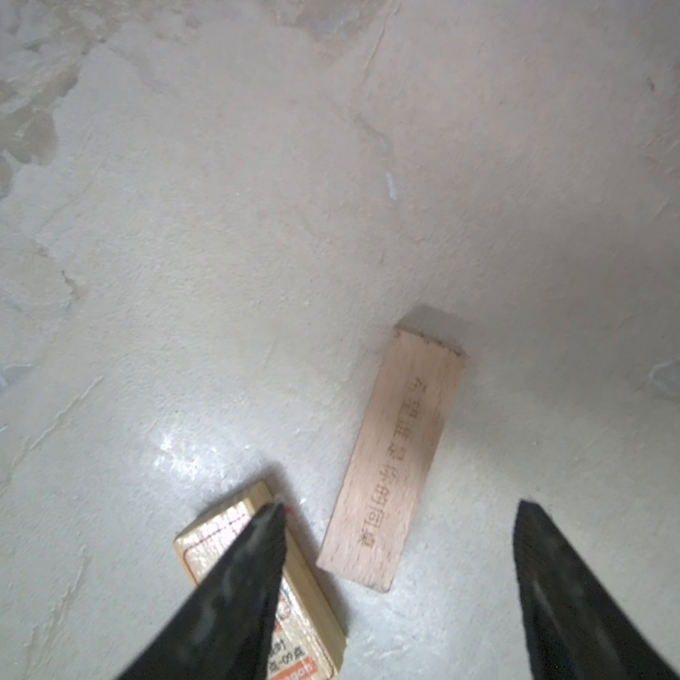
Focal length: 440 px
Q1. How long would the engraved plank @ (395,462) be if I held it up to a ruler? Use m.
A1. Probably 0.08 m.

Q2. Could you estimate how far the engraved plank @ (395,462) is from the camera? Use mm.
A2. Roughly 138 mm from the viewpoint.

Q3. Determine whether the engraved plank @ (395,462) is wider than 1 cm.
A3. Yes.

